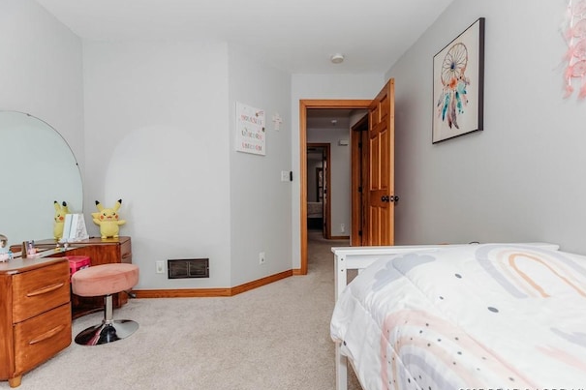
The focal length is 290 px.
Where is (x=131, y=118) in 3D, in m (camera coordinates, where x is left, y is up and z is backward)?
(1.52, 0.72, -2.66)

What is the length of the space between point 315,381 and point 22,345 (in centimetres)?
153

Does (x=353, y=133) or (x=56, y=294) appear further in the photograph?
(x=353, y=133)

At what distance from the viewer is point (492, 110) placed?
170 cm

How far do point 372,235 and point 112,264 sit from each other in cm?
252

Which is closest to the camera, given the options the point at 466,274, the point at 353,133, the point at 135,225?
the point at 466,274

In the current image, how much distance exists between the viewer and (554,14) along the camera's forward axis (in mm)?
1313

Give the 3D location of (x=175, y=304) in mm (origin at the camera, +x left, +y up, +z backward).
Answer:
(1046, -977, -2510)

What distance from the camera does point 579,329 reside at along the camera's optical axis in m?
0.66

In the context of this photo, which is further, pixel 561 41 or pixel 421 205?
pixel 421 205

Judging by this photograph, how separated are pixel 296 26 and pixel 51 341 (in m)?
2.81

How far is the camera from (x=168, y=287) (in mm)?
2681

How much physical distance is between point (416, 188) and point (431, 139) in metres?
0.49

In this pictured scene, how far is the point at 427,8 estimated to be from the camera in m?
2.20

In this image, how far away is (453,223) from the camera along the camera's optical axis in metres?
2.11

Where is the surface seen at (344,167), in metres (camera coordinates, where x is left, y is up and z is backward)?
(-1.13, 0.60, -6.33)

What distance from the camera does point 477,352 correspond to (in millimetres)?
594

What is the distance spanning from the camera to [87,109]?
264 cm

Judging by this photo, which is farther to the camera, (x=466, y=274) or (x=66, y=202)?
(x=66, y=202)

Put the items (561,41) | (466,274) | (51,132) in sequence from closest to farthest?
(466,274)
(561,41)
(51,132)

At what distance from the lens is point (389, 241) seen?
8.59ft

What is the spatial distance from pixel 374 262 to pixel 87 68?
120 inches

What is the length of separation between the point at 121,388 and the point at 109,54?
273 centimetres
